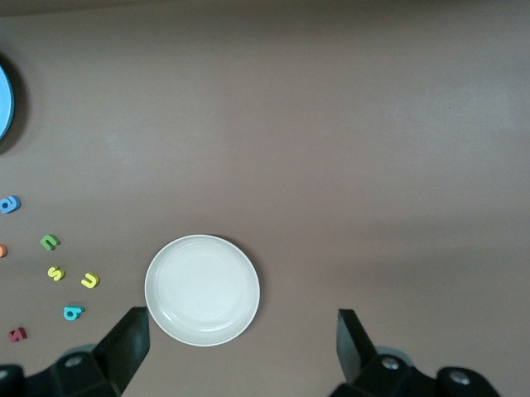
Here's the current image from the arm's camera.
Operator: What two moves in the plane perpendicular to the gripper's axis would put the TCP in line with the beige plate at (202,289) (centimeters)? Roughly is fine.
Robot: Left by 10 centimeters / down by 15 centimeters
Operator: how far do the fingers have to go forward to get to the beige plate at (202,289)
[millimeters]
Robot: Around 390 millimeters
